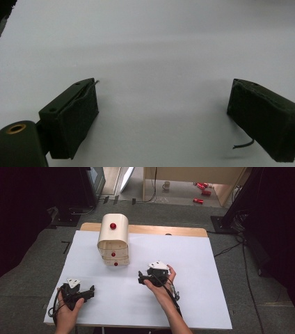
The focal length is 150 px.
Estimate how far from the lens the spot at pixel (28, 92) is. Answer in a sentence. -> Its depth is about 0.11 m.
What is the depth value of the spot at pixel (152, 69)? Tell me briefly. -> Roughly 0.11 m from the viewpoint.
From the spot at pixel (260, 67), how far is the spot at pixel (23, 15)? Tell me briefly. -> Just about 0.21 m.
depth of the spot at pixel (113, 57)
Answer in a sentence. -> That's 0.12 m.
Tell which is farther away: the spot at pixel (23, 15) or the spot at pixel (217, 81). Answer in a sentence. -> I'd go with the spot at pixel (23, 15).
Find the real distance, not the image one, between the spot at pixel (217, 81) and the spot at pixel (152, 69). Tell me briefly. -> Estimated: 0.05 m.
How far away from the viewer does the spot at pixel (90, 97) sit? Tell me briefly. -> Looks like 0.08 m.
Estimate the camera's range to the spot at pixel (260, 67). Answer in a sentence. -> That's 0.11 m.
